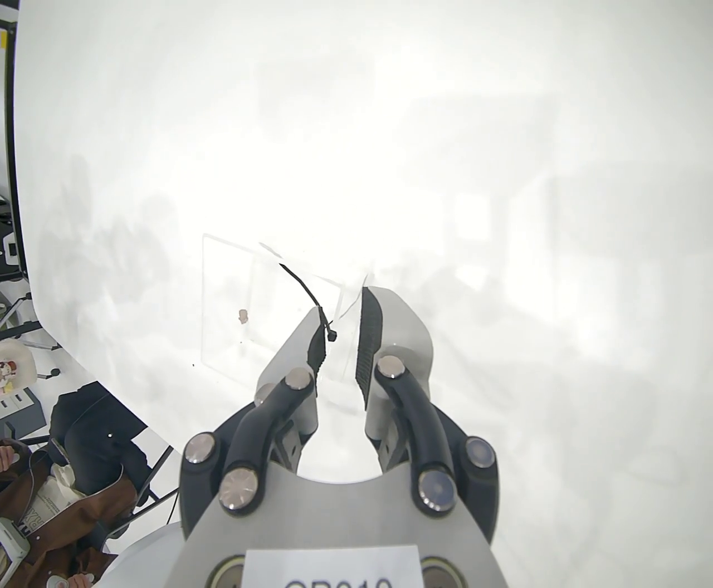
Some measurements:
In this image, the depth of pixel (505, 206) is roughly 12.8 centimeters.
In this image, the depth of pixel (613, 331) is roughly 12.3 centimeters.
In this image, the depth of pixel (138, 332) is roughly 28.0 centimeters.
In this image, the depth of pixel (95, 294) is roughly 29.5 centimeters.
